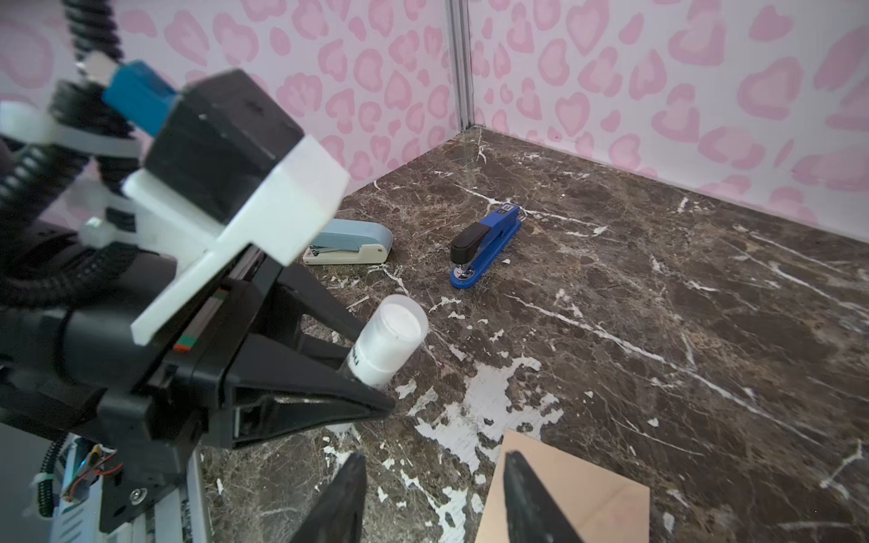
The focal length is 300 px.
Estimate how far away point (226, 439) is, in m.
0.135
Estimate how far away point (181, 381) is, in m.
0.108
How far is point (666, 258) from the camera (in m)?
0.384
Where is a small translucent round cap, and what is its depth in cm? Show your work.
Position in the image: (396, 329)
Opposite edges: (359, 379), (416, 302)
Apparent size = √((416 − 359)² + (379 − 302)²) = 96 px
Actual size ≈ 4.5 cm
Depth = focal length × actual size ÷ apparent size = 300 × 4.5 ÷ 96 = 14.1 cm
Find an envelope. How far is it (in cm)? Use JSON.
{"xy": [602, 502], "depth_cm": 23.4}
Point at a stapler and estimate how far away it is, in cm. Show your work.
Position in the image: (487, 236)
Opposite edges: (450, 276), (515, 204)
Apparent size = √((515 − 450)² + (276 − 204)²) = 97 px
Actual size ≈ 14.0 cm
Depth = focal length × actual size ÷ apparent size = 300 × 14.0 ÷ 97 = 43.3 cm
